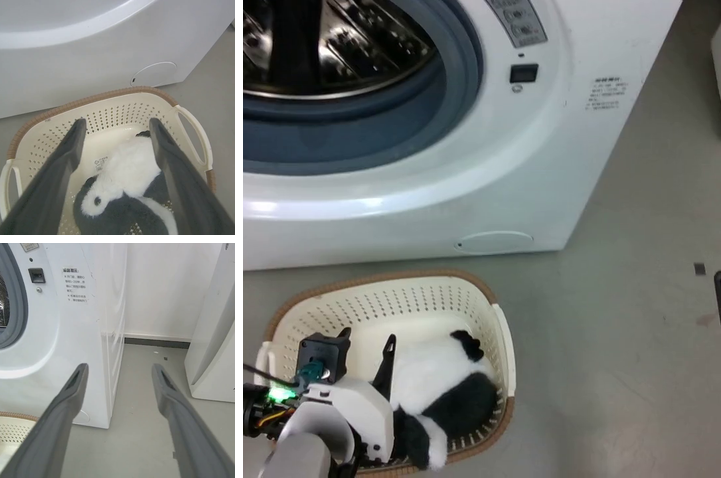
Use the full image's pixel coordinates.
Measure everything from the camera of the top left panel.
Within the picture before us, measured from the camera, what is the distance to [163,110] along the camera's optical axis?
32.1 cm

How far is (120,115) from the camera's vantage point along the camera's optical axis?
36.9cm

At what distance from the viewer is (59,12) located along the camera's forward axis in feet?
0.674

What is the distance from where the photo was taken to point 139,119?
0.398 meters

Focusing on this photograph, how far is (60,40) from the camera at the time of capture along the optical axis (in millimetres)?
226

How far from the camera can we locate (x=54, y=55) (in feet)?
0.807

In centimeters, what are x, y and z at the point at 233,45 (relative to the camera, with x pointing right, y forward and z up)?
(42.2, 55.7, 26.4)

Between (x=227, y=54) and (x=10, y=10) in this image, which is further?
(x=227, y=54)

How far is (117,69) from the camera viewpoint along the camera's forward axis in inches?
12.66

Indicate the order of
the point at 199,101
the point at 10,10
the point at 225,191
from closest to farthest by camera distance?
1. the point at 10,10
2. the point at 225,191
3. the point at 199,101

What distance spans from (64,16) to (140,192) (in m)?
0.278

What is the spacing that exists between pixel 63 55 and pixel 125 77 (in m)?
0.147

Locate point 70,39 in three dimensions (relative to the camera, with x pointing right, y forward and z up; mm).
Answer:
(-68, 227, 112)

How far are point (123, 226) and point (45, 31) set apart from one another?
30.3 cm

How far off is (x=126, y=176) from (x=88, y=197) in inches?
2.84

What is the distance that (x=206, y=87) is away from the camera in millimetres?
489

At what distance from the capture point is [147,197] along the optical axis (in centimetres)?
25.1

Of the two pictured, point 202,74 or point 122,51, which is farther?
point 202,74

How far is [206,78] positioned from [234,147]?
8.80 inches

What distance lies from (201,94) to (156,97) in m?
0.251

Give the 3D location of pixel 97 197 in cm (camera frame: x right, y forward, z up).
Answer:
(-3.2, 26.3, -13.0)

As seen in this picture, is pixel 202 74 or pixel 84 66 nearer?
pixel 84 66

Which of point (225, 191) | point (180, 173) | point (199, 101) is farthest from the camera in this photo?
point (199, 101)
